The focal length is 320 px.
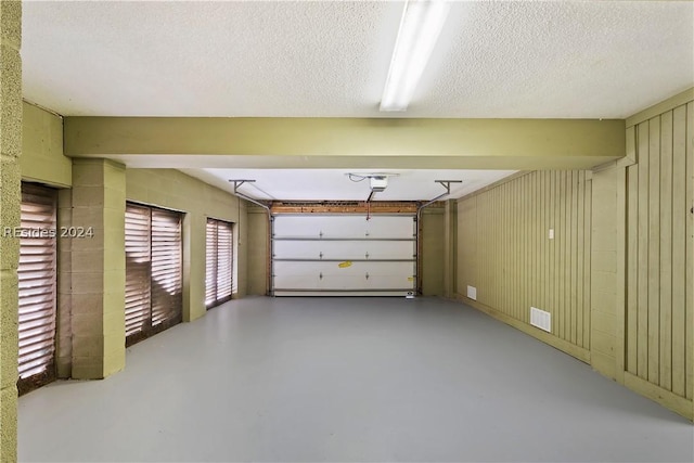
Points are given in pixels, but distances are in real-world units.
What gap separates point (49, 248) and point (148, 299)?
1.46 meters

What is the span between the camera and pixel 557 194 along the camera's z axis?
362 centimetres

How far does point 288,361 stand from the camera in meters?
3.15

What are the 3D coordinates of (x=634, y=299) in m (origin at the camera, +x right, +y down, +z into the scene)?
(2.22, 0.53, 2.50)

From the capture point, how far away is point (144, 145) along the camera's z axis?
2.55 metres

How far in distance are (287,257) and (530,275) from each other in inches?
185

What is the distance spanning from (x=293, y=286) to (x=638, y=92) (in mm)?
6235

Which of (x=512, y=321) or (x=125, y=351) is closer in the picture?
(x=125, y=351)

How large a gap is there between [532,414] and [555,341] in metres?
1.80

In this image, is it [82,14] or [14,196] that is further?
[82,14]

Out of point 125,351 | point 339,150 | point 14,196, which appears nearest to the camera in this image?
point 14,196

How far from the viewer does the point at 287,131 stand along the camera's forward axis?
257 cm

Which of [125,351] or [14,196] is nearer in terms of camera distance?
[14,196]

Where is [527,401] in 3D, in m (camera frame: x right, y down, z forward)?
(1.32, 1.24, 2.36)

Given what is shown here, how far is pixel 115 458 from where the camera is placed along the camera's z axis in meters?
1.73

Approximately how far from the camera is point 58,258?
2.63 m

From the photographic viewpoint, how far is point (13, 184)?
0.74 m

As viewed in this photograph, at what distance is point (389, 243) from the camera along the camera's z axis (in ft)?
23.4

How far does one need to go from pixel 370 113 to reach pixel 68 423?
2888mm

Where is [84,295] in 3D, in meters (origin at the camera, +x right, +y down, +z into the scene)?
(-2.14, 0.52, 2.64)

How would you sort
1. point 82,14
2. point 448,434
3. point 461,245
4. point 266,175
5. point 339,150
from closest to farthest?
point 82,14
point 448,434
point 339,150
point 266,175
point 461,245

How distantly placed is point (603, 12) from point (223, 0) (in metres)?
1.60

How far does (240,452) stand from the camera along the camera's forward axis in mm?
1777
